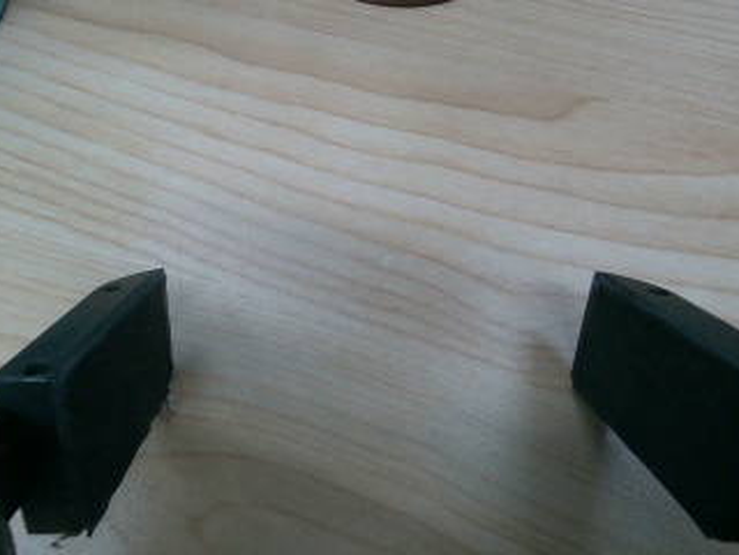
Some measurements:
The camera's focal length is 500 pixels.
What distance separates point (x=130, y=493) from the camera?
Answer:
Around 3.4 in.
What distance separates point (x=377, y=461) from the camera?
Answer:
Around 3.7 in.
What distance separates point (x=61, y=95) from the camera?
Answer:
Around 5.1 in.
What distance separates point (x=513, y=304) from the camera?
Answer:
Around 4.4 in.
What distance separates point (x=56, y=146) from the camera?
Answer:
Around 4.8 in.
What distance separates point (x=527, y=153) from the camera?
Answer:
Around 5.2 in.
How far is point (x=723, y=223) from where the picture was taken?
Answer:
Around 4.9 in.
